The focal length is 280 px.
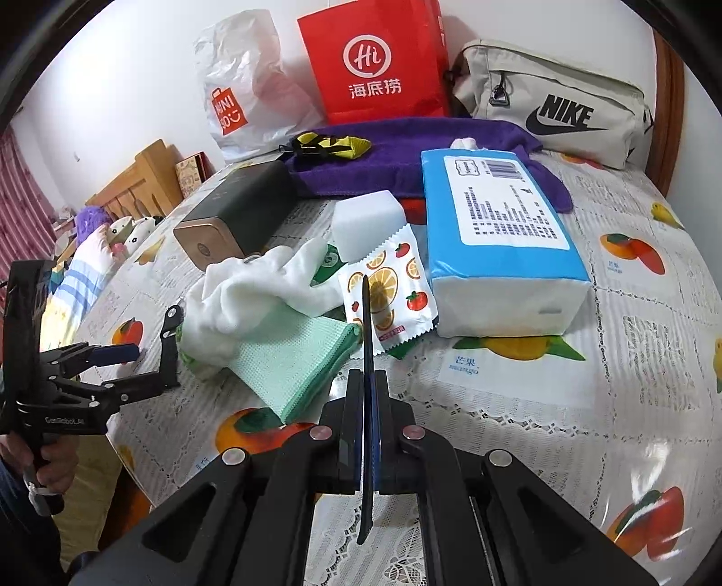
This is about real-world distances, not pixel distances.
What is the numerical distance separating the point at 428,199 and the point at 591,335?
0.144 meters

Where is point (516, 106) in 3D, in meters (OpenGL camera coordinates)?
(0.228, 0.304, -0.294)

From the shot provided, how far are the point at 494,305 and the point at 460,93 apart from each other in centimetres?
42.7

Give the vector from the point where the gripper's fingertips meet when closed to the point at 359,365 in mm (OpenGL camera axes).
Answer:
(-5, 1, -33)

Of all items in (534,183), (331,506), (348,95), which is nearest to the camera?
(331,506)

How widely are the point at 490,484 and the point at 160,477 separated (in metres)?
0.206

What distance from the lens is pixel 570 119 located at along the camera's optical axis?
261mm

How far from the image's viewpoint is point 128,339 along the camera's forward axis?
0.223 metres

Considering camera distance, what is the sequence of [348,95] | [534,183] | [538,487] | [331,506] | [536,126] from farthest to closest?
[348,95] → [536,126] → [534,183] → [331,506] → [538,487]

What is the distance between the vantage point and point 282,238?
27.0cm

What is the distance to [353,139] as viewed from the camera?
1.120 feet

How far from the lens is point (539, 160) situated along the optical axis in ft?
0.985

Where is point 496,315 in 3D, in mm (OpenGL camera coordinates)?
(70, -5, -138)

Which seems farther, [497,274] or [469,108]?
[469,108]

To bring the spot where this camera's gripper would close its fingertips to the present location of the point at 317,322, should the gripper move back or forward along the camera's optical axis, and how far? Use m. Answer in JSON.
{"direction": "forward", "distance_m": 0.042}

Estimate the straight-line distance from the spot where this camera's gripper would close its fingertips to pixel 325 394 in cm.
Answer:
4.0

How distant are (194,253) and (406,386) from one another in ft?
0.799

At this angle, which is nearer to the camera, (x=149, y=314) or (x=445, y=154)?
(x=445, y=154)

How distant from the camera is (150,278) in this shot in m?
0.288

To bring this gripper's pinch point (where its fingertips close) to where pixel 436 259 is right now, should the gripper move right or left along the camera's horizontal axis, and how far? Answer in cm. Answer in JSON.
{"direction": "right", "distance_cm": 3.3}

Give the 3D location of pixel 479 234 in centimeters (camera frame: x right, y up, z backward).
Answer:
(5.9, 3.8, -13.3)

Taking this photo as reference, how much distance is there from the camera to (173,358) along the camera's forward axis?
0.194m

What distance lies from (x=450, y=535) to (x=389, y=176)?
0.899ft

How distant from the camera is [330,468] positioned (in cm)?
6.6

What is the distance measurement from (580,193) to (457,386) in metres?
0.293

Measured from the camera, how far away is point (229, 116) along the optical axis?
0.397 metres

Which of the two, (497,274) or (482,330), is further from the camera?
(482,330)
